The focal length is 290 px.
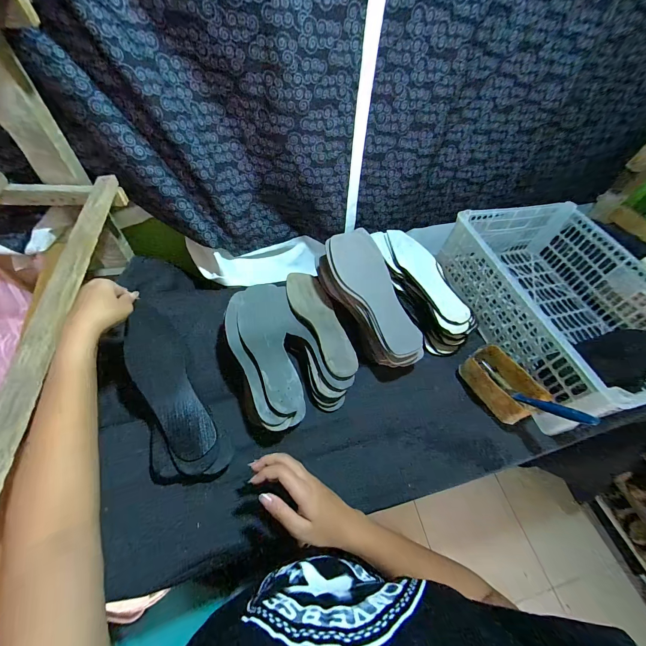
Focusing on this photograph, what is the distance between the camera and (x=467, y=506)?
3.873ft

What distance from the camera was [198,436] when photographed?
1.385ft

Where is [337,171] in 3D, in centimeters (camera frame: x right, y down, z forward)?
(3.3, -33.5, 64.6)

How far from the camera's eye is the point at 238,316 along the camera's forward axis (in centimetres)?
50.6

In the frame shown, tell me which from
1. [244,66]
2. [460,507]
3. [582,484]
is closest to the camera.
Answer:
[244,66]

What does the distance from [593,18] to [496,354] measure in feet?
2.17

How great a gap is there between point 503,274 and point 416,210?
364 millimetres

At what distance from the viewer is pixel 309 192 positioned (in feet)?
2.18

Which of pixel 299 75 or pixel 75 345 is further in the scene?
pixel 299 75

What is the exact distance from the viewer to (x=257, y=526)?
40.8cm

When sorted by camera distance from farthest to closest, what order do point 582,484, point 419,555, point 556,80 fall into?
point 582,484 → point 556,80 → point 419,555

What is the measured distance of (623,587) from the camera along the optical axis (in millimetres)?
1066

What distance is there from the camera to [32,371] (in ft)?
1.02

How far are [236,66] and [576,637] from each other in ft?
2.57

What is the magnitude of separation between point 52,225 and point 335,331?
61.6cm

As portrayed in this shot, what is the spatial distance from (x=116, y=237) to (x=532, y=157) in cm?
105.8

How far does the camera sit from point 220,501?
1.369 ft

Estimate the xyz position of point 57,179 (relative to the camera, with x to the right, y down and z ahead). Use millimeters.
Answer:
(-468, -253, 516)

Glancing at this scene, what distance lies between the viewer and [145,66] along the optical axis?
442 millimetres

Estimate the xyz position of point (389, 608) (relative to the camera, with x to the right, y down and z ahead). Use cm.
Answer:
(5.4, 22.9, 23.5)

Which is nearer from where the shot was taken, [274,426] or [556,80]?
[274,426]

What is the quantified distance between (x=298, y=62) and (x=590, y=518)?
1.64 metres
